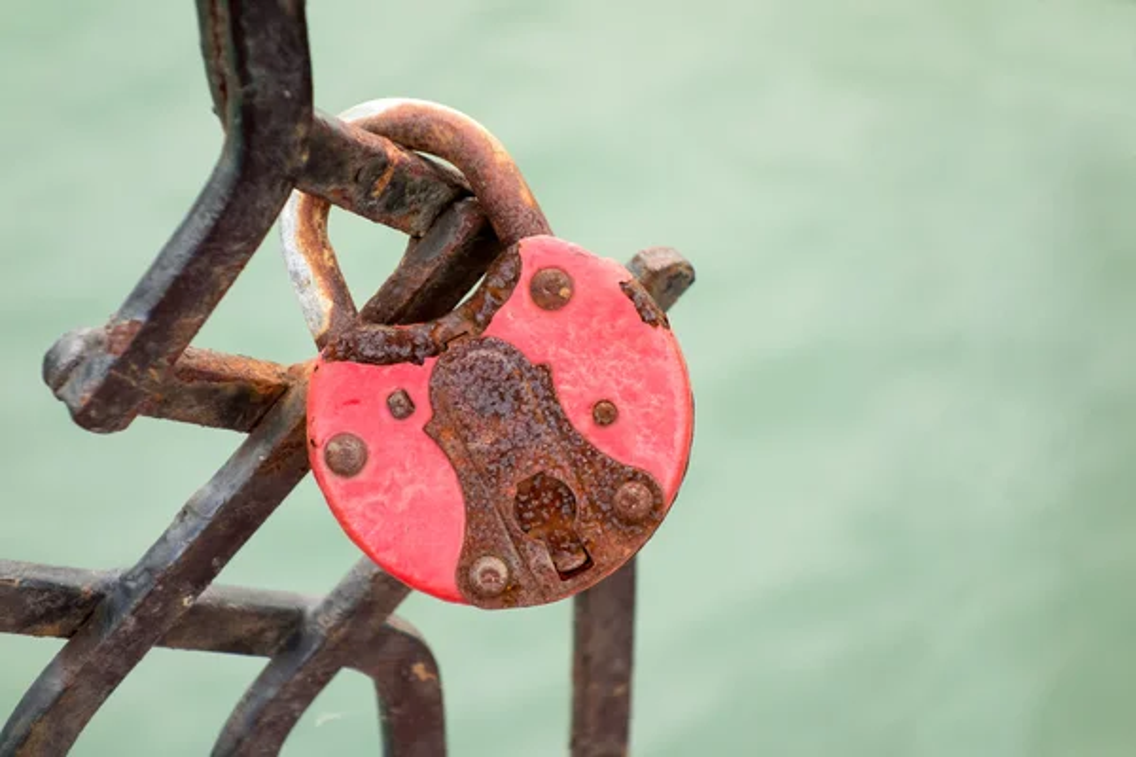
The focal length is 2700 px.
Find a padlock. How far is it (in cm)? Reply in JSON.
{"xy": [495, 400], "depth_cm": 44.4}
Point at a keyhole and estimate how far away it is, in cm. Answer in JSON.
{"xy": [551, 521], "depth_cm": 44.6}
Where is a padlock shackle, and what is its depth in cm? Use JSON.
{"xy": [491, 197], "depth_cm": 45.6}
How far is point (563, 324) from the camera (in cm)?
44.4
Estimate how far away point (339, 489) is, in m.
0.439
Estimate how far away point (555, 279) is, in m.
0.443
